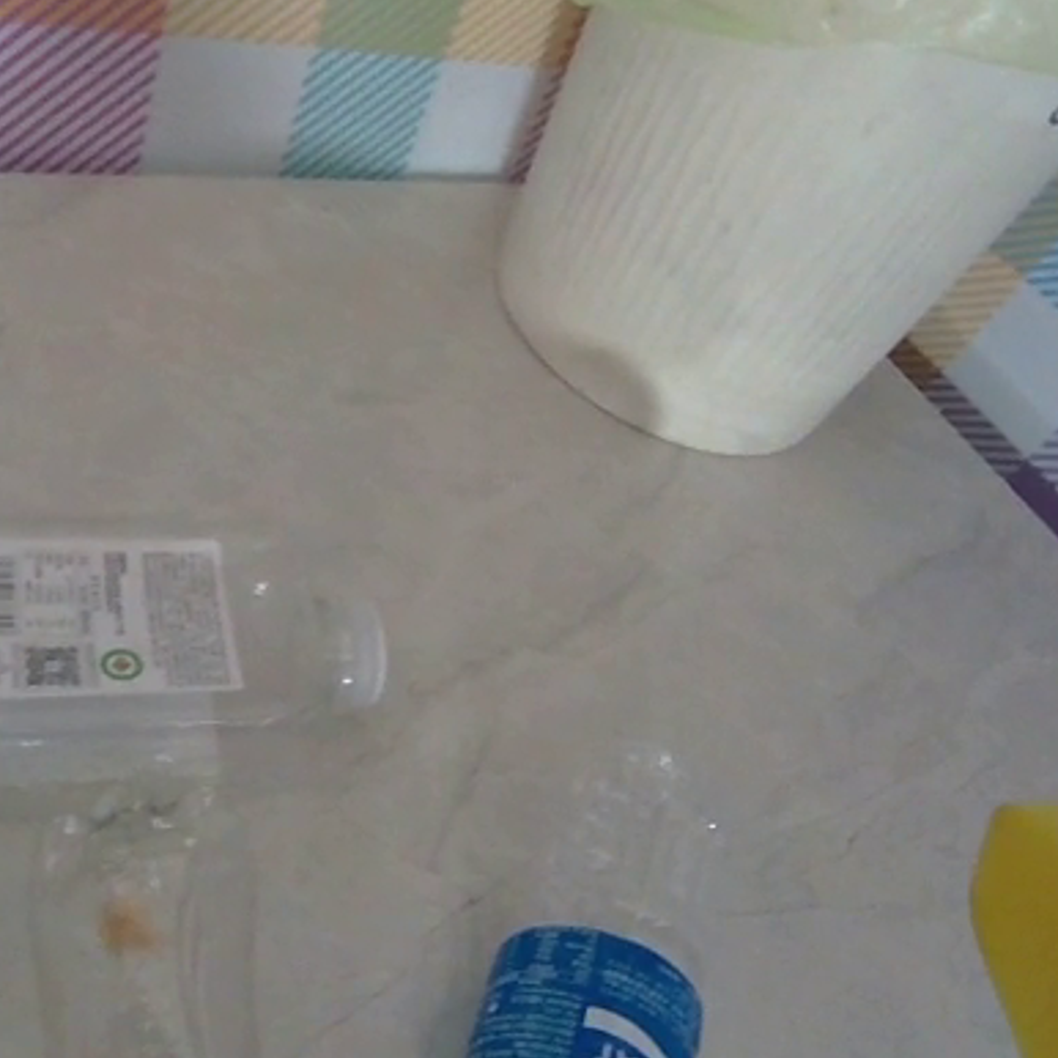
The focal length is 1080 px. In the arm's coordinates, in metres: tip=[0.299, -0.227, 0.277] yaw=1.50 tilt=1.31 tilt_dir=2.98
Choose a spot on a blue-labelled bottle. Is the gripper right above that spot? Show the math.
Blue-labelled bottle: pixel (590, 1018)
Where the gripper would land: below the picture
Error right in the picture ~ 0.115 m
Error up in the picture ~ 0.070 m
Picture right, in the arm's axes = (cos(yaw), sin(yaw)) = (cos(1.50), sin(1.50)) = (0.071, 0.997)
Picture up, in the arm's axes = (-sin(yaw), cos(yaw)) = (-0.997, 0.071)
Move = error right * picture right + error up * picture up = 0.115 * (0.071, 0.997) + 0.070 * (-0.997, 0.071) = (-0.062, 0.120) m
Goal = tip + move = (0.299, -0.227) + (-0.062, 0.120) = (0.237, -0.107) m
Distance to move = sqrt((-0.062)**2 + 0.120**2) = 0.135 m
Lined up (within 0.02 m)? 0.135 >= 0.02, so no
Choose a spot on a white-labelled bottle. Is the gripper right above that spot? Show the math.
White-labelled bottle: pixel (113, 620)
Where the gripper would land: below the picture
Error right in the picture ~ -0.033 m
Error up in the picture ~ 0.174 m
Picture right, in the arm's axes = (cos(yaw), sin(yaw)) = (cos(1.50), sin(1.50)) = (0.071, 0.997)
Picture up, in the arm's axes = (-sin(yaw), cos(yaw)) = (-0.997, 0.071)
Move = error right * picture right + error up * picture up = -0.033 * (0.071, 0.997) + 0.174 * (-0.997, 0.071) = (-0.176, -0.021) m
Goal = tip + move = (0.299, -0.227) + (-0.176, -0.021) = (0.123, -0.248) m
Distance to move = sqrt((-0.176)**2 + (-0.021)**2) = 0.177 m
Lined up (within 0.02 m)? 0.177 >= 0.02, so no
